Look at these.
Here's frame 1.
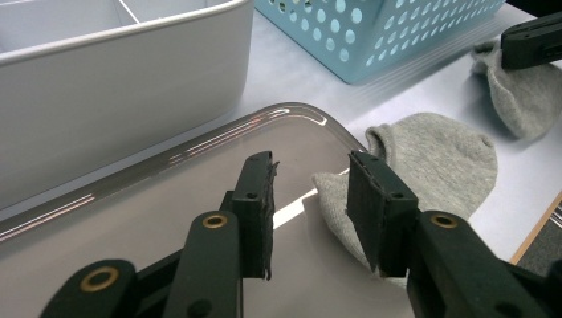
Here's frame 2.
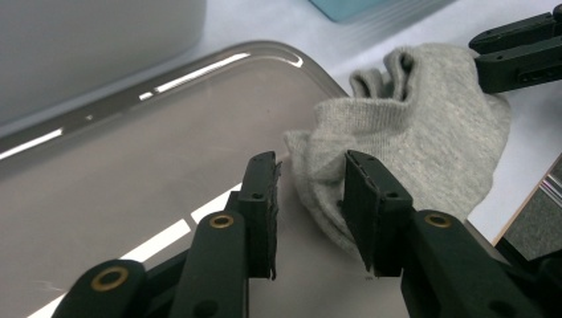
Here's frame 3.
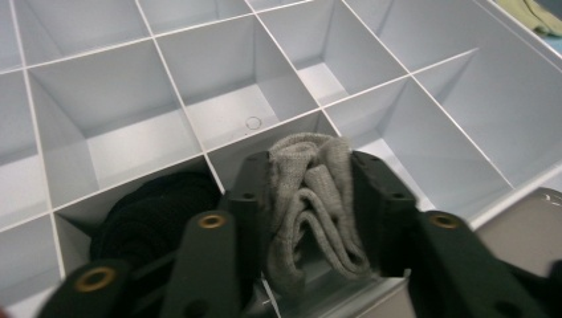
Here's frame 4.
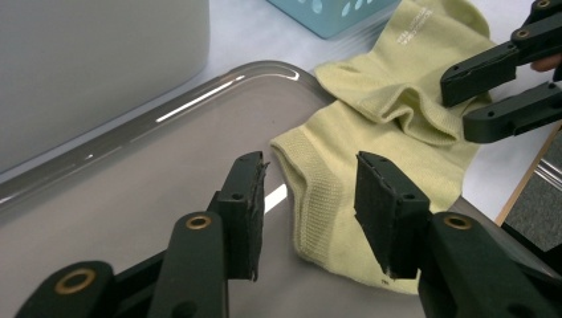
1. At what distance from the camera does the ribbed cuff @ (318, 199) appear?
11.7 cm
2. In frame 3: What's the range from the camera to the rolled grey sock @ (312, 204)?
9.4 cm
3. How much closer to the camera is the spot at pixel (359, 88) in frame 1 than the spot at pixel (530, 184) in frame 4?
74.9 cm
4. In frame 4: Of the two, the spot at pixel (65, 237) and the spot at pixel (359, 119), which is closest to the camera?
the spot at pixel (65, 237)
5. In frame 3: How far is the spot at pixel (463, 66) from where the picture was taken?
19.4 cm
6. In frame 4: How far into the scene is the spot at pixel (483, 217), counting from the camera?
13.4 cm
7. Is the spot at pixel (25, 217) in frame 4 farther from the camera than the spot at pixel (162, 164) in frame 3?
no
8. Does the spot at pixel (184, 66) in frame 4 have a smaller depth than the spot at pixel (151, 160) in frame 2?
no
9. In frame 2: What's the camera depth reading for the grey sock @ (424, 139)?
12.3 cm
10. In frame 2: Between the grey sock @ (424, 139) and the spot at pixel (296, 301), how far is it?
8.6 cm
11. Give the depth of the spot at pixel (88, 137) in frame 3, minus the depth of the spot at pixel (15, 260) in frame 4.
7.0 cm
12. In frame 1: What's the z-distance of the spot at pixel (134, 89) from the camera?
12.9 cm
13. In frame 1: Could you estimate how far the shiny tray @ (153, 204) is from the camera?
14.9 cm
